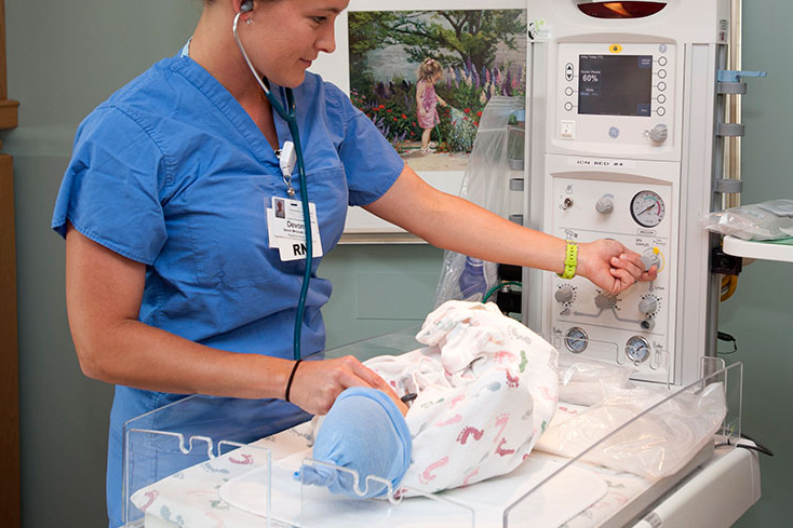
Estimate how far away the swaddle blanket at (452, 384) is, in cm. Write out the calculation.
Edges: (365, 365), (558, 365)
Physical span ≈ 23.2 cm
Span in the image = 558 - 365 = 193 px
Focal length ≈ 960 px
Distance from the camera = focal length × physical span / span in the image = 960 × 23.2 / 193 = 115.4 cm
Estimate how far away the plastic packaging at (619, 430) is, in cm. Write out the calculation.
Edges: (540, 440), (720, 429)
Physical span ≈ 24.4 cm
Span in the image = √((720 - 540)² + (440 - 429)²) = 180 px
Distance from the camera = focal length × physical span / span in the image = 960 × 24.4 / 180 = 130.1 cm
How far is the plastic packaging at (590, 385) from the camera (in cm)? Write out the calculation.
Edges: (558, 384), (630, 384)
Physical span ≈ 11.2 cm
Span in the image = 630 - 558 = 72 px
Distance from the camera = focal length × physical span / span in the image = 960 × 11.2 / 72 = 149.3 cm
